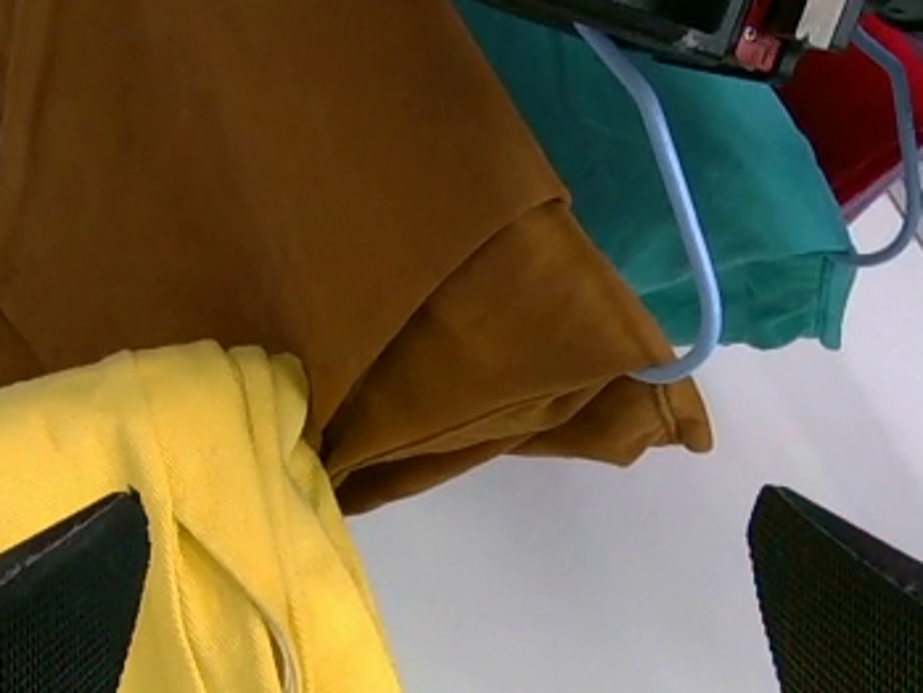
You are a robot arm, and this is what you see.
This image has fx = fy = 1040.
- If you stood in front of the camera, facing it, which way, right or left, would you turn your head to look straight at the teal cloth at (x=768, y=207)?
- left
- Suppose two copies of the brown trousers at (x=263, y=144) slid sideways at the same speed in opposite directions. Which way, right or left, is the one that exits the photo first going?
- left
